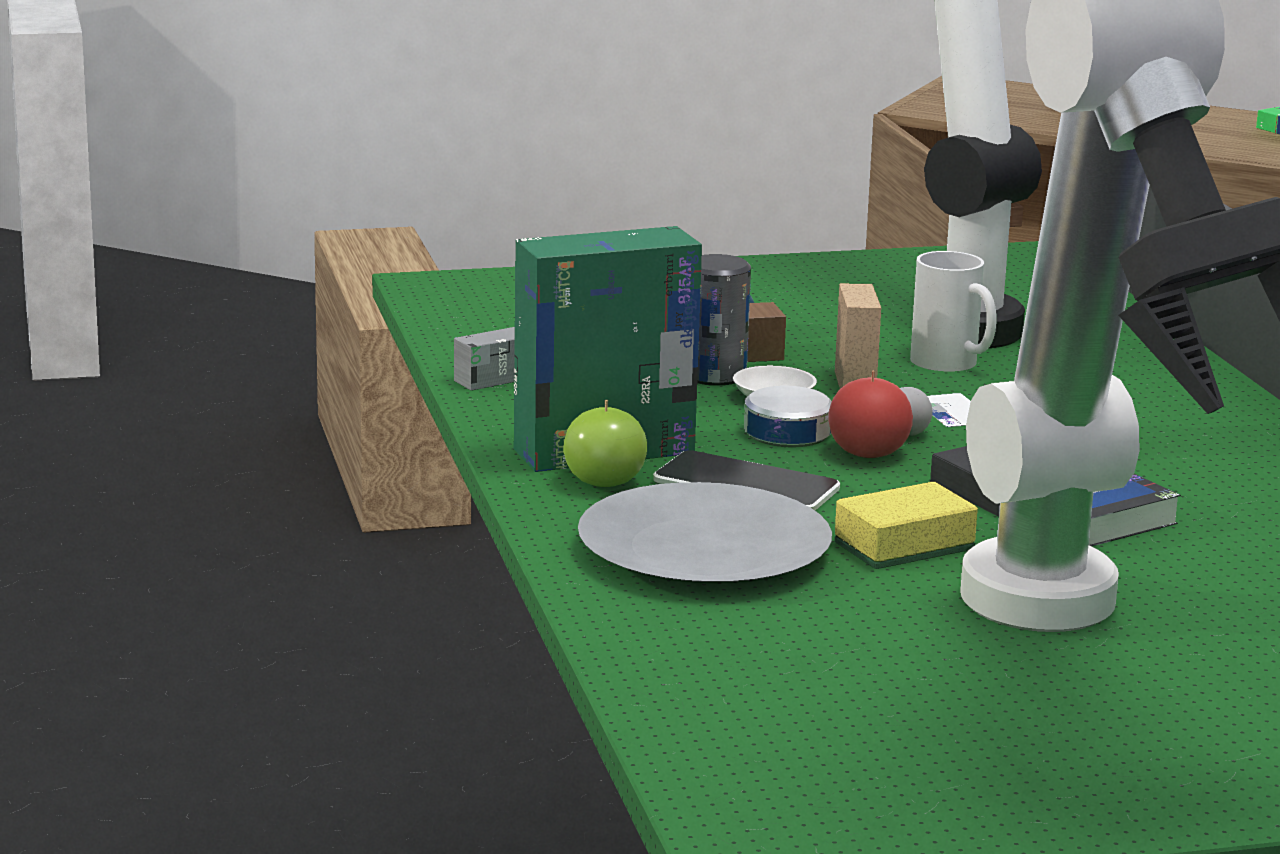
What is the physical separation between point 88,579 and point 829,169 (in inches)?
70.73

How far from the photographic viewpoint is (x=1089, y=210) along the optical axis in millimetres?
1936

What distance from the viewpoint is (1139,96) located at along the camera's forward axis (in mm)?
1781

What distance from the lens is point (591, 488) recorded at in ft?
7.657

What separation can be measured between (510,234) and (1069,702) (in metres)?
3.784

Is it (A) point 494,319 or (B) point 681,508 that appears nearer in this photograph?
(B) point 681,508

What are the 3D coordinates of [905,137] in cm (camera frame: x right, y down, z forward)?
(38.7, -42.2, 373.9)

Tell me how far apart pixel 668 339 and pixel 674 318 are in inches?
0.81

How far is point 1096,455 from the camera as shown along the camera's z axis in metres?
2.035

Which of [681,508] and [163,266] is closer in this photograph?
[681,508]

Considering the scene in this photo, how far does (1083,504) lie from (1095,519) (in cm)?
17.2

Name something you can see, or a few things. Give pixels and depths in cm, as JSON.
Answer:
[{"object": "phone", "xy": [748, 476], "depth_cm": 234.9}, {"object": "card", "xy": [950, 409], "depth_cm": 255.3}]

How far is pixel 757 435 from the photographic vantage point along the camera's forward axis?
2.451m

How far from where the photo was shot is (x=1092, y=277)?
77.19 inches

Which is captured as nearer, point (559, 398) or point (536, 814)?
point (559, 398)

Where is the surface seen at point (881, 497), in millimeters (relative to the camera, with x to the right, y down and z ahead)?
(210, 61, 2224)

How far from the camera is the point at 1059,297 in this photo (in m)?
1.977

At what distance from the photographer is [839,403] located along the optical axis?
240.0cm
